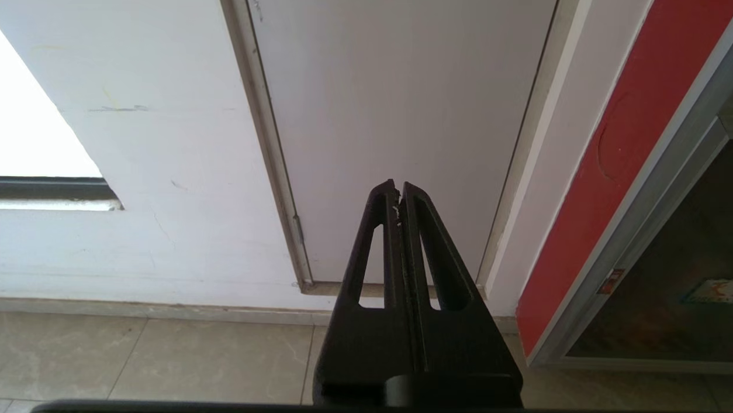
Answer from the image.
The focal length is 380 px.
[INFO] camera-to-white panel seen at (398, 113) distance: 77 centimeters
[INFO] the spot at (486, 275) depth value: 111 centimeters
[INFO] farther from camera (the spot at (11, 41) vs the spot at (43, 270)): the spot at (43, 270)
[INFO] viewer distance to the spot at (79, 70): 72 centimeters
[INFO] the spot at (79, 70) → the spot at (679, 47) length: 98 centimeters
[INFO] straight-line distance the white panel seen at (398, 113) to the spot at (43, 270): 124 centimeters
